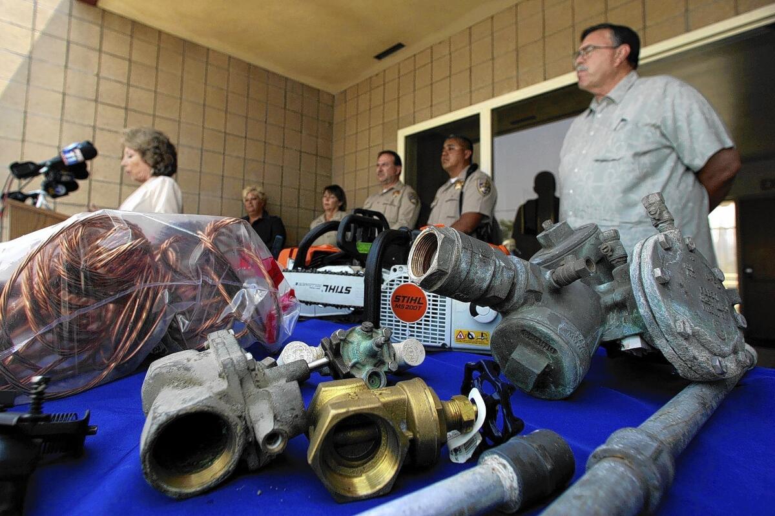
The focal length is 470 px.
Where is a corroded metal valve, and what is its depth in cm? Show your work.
Location: (589, 301)
Opposite edges: (411, 278), (743, 321)
Size in the image = sqrt((743 - 411)^2 + (321 - 278)^2) = 335 px
Real size ≈ 34.5 cm
Distance = focal length * real size / size in the image = 470 * 34.5 / 335 = 48.4 cm
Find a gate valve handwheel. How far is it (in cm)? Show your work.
Location: (493, 402)
Opposite edges: (478, 361), (507, 440)
Size in the image = sqrt((507 - 478)^2 + (440 - 361)^2) = 84 px
Real size ≈ 6.9 cm
Distance = focal length * real size / size in the image = 470 * 6.9 / 84 = 38.6 cm
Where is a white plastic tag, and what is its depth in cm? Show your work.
Location: (468, 438)
Opposite edges: (456, 462), (480, 392)
Size in the image = sqrt((480 - 456)^2 + (462 - 392)^2) = 74 px
Real size ≈ 5.9 cm
Distance = focal length * real size / size in the image = 470 * 5.9 / 74 = 37.5 cm
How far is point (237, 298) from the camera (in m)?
0.641
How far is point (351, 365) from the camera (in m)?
0.518
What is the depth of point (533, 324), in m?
0.471
